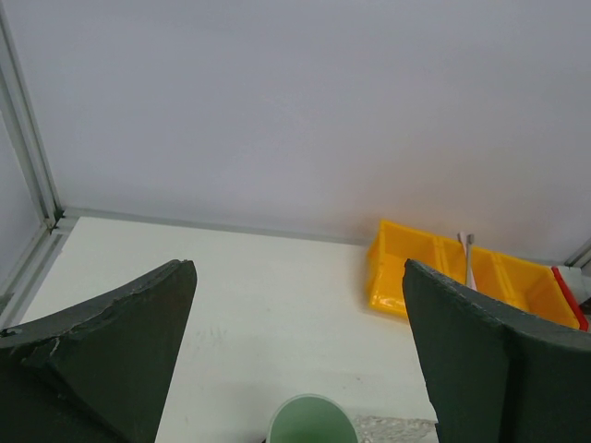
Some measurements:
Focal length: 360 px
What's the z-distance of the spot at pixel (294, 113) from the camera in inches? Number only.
23.4
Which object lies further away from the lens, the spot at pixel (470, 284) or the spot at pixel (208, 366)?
spot at pixel (470, 284)
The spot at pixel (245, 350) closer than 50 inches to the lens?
Yes.
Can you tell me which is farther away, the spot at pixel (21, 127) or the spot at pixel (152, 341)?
spot at pixel (21, 127)
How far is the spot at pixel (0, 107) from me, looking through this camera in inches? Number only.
20.4
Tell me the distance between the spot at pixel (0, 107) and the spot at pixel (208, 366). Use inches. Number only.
18.9
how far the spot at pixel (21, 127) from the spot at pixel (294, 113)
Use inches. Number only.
16.8
